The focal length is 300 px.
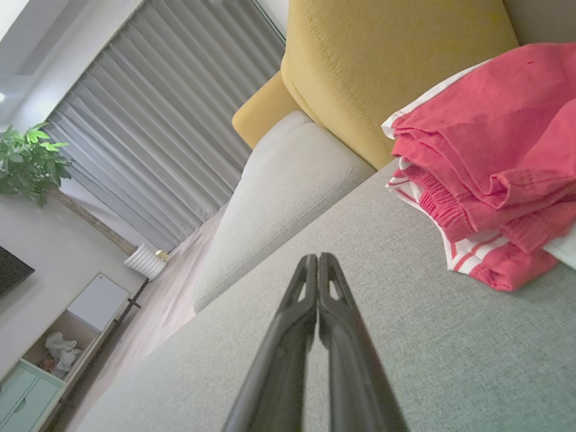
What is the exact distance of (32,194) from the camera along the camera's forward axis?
3.063 meters

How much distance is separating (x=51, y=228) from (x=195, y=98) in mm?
2029

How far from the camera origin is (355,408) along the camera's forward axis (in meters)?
0.053

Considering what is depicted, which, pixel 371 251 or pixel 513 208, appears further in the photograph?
pixel 371 251

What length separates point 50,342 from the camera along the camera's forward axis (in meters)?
2.268

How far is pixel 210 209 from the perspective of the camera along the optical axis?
4.079 meters

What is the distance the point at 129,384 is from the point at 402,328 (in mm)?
497

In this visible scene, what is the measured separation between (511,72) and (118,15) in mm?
3976

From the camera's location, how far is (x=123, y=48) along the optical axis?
3.419 metres

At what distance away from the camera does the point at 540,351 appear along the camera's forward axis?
12.8 centimetres

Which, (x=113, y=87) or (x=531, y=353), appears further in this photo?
(x=113, y=87)

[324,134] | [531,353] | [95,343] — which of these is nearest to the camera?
[531,353]

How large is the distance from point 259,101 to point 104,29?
6.104 feet

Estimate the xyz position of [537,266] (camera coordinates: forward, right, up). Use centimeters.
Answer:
(15.0, 14.0, -2.8)

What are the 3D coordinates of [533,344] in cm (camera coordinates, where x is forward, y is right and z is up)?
(13.3, 12.5, -6.5)

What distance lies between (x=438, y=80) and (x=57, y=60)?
4.095 metres

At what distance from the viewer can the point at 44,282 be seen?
268.3 cm

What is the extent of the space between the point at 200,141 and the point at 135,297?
195.4 cm

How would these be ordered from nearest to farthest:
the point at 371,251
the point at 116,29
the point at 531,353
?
the point at 531,353 → the point at 371,251 → the point at 116,29

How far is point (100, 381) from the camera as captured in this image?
2035mm

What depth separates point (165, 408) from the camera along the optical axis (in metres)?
0.331

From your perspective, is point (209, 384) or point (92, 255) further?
point (92, 255)

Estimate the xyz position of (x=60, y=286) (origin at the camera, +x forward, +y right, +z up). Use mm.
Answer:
(2768, -2048, -640)
